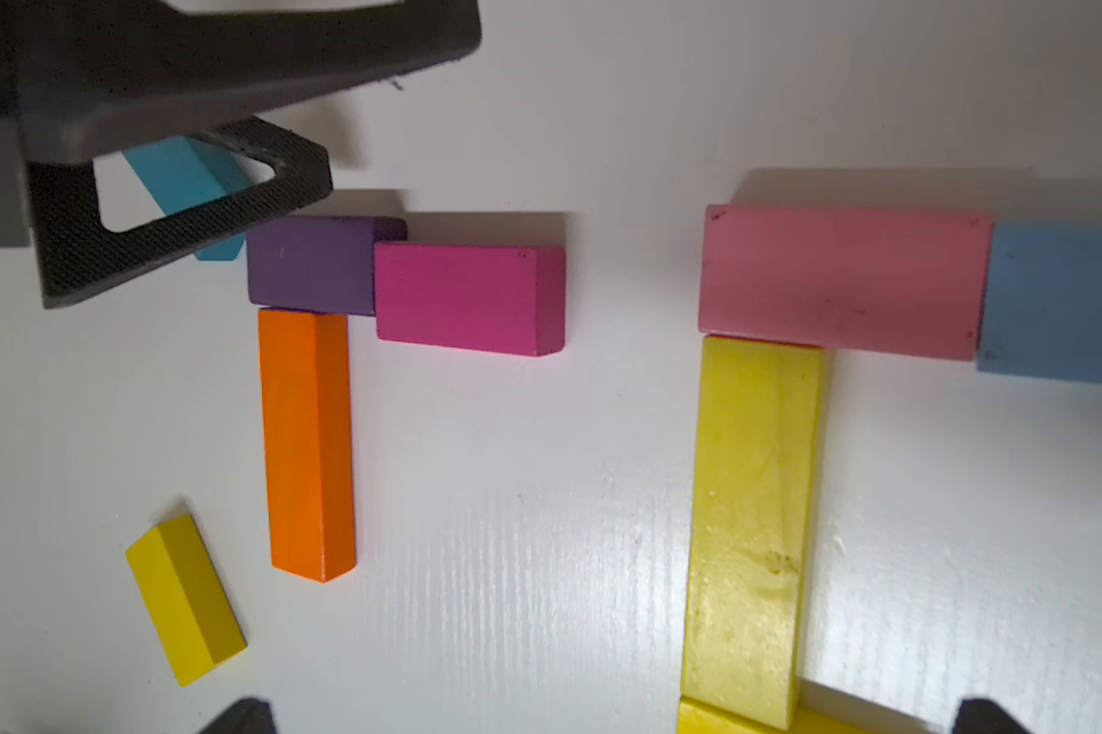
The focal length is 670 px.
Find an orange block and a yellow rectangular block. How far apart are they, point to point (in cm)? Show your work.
Orange block: at (301, 338), depth ≈ 22.0 cm
Yellow rectangular block: at (175, 573), depth ≈ 26.5 cm
Difference in the image plane ≈ 11.0 cm
Depth difference = 26.5 - 22.0 = 4.5 cm
Total distance = √(difference in the image plane² + depth difference²) = √(11.0² + 4.5²) = 11.9 cm
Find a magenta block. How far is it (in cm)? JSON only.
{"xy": [467, 297], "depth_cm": 18.5}
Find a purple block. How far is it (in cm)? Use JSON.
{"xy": [308, 256], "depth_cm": 21.4}
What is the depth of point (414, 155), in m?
0.206
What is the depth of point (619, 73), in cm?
17.5
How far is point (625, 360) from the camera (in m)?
0.181
